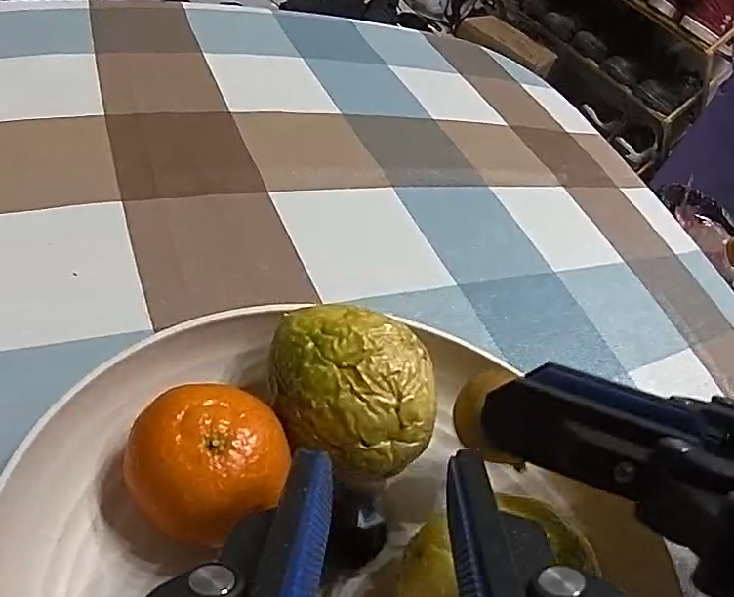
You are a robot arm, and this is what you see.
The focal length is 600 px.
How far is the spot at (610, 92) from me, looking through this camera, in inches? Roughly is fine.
64 in

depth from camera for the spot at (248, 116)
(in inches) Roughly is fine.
13 in

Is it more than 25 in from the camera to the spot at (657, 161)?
yes

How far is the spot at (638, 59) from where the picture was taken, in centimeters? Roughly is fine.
161 cm

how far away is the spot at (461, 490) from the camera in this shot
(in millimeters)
103 mm

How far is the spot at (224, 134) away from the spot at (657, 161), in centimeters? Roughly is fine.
161 cm

